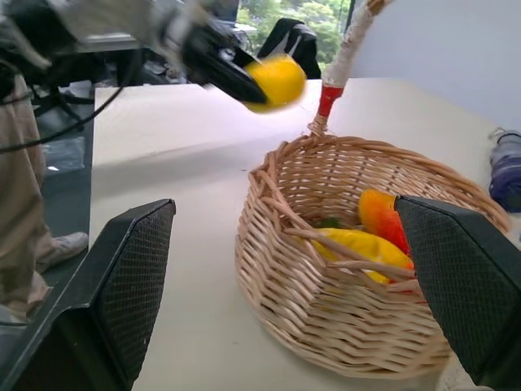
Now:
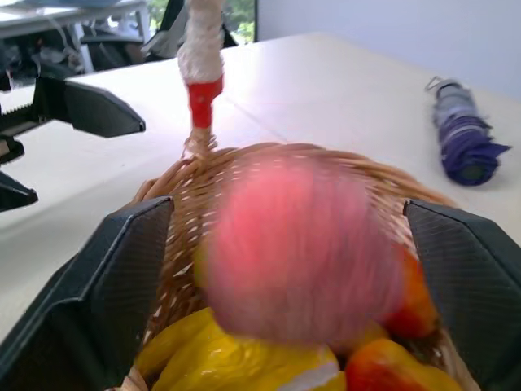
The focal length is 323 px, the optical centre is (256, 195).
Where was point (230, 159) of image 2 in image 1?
[332, 142]
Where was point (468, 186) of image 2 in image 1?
[509, 213]
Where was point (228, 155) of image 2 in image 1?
[332, 139]
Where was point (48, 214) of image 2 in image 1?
[187, 166]
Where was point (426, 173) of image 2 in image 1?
hidden
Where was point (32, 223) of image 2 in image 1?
[177, 169]
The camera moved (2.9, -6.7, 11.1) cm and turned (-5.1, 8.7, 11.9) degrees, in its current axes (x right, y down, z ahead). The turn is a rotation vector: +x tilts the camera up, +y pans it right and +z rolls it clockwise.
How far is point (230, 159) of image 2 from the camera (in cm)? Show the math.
Same point in image 1: (332, 142)
Lens distortion: small
With the camera's turn undone = (332, 142) rotated by (5.1, -8.7, -11.9) degrees = (268, 104)
Parallax in y = 104 − 159 = -55 px
Pixels from centre = 104 − 195 = -91 px
Depth = (focal length × move down − pixels from centre × move ahead) / parallax = (323 × (-6.7) − (-91) × 11.1) / (-55) = (-2164.1 − (-1010.1)) / (-55) = -1154 / (-55) = 21.0 cm
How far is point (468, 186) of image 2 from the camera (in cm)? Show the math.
Same point in image 1: (509, 213)
Lens distortion: small
With the camera's turn undone = (509, 213) rotated by (5.1, -8.7, -11.9) degrees = (435, 141)
Parallax in y = 141 − 186 = -45 px
Pixels from centre = 141 − 195 = -54 px
Depth = (focal length × move down − pixels from centre × move ahead) / parallax = (323 × (-6.7) − (-54) × 11.1) / (-45) = (-2164.1 − (-599.4)) / (-45) = -1564.7 / (-45) = 34.8 cm
